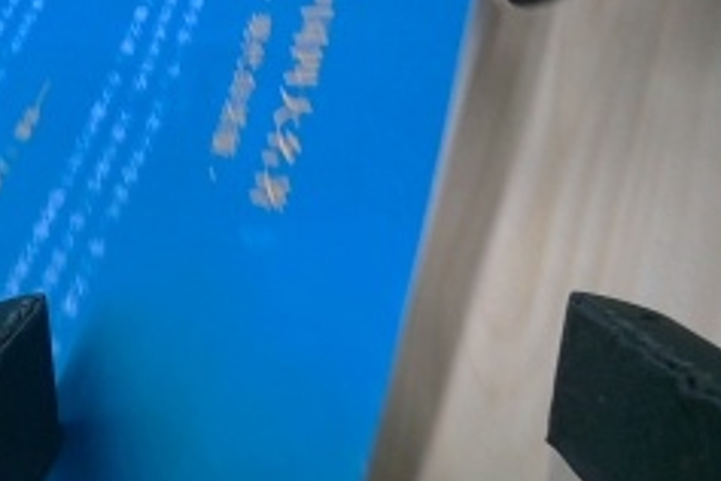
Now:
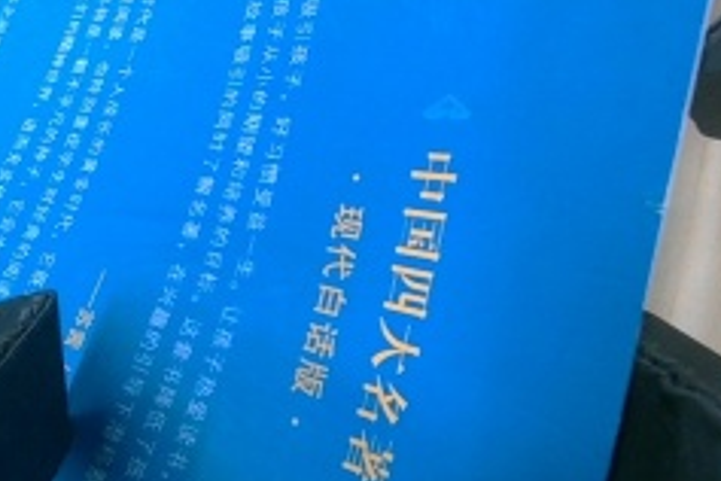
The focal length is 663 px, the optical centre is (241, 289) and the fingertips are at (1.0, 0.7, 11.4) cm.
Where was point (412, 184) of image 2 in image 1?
out of view
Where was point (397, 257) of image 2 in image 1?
[295, 44]
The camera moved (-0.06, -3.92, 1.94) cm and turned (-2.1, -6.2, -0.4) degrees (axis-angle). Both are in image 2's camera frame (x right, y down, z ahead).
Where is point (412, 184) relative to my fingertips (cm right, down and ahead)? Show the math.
Same point in image 1: out of view, so can't triangulate
Depth by eye ≈ 8.7 cm
Right of the camera = (x - centre x) · depth / focal length = (412 - 241) · 8.7 / 663 = 2.2 cm
Down from the camera = (y - centre y) · depth / focal length = (184 - 289) · 8.7 / 663 = -1.4 cm
From the fingertips = (right, down, depth) - fingertips = (2.2, -1.4, 8.7) - (1.0, 0.7, 11.4) = (1.2, -2.1, -2.7) cm
Would the fingertips close on that exact spot? no
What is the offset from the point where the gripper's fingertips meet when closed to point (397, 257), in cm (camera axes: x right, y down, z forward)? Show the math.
Same point in image 1: (295, 44)
Lens distortion: small
Without the rotation = (295, 44) rotated by (2.1, 6.2, 0.4) degrees = (371, 13)
Shift in y = 13 - 257 = -244 px
Pixels from centre = 13 - 289 = -276 px
Depth = (focal length · move down - pixels from centre · move ahead) / shift = (663 · (-3.92) - (-276) · 1.94) / (-244) = (-2598.96 - (-535.44)) / (-244) = -2063.52 / (-244) = 8.5 cm
Right of the camera = (x - centre x) · depth / focal length = (397 - 241) · 8.5 / 663 = 2.0 cm
Down from the camera = (y - centre y) · depth / focal length = (257 - 289) · 8.5 / 663 = -0.4 cm
From the fingertips = (right, down, depth) - fingertips = (2.0, -0.4, 8.5) - (1.0, 0.7, 11.4) = (1.0, -1.1, -2.9) cm
Would the fingertips close on that exact spot? no
